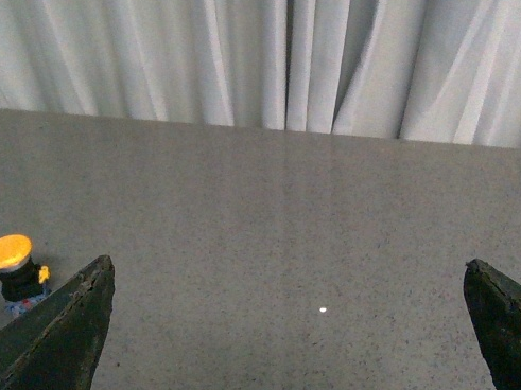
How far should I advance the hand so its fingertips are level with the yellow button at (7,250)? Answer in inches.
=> Approx. 7.4 inches
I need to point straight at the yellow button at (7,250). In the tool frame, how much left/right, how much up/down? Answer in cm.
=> Left 21.0 centimetres / down 15.4 centimetres
